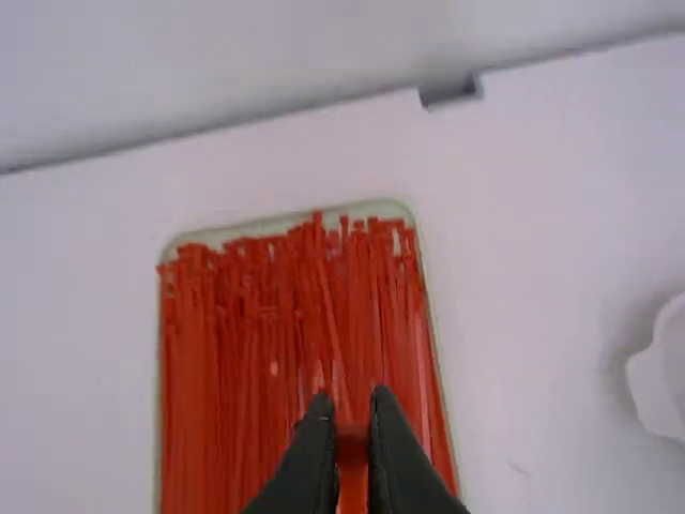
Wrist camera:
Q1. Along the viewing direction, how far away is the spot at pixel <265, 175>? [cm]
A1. Roughly 44.5 cm from the viewpoint.

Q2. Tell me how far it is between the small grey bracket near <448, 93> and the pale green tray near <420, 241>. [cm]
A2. Just about 17.3 cm.

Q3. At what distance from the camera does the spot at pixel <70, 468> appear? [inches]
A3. Depth: 15.1 in.

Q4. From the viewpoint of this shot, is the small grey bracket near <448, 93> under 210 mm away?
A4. no

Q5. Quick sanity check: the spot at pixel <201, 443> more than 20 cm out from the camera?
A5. yes

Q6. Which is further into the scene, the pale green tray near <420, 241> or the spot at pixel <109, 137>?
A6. The spot at pixel <109, 137>, by depth.

